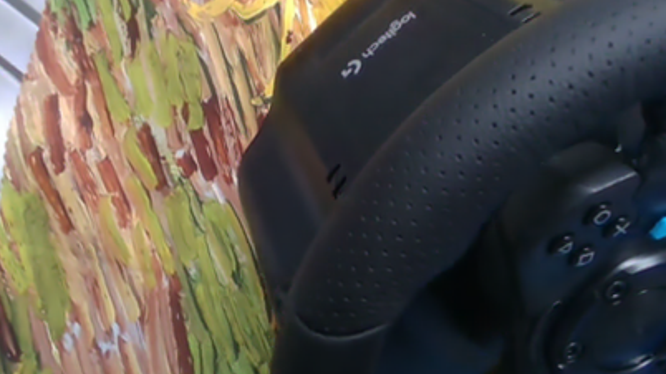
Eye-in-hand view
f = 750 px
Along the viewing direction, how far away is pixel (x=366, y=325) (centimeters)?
16.5 centimeters from the camera.
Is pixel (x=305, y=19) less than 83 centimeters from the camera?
yes
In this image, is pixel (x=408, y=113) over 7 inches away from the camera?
yes
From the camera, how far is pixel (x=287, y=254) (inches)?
Close to 13.2 inches.
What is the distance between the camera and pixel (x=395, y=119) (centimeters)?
It's 32.8 centimeters away.
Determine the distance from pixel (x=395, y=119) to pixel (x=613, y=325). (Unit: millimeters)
Estimated: 125 millimeters.
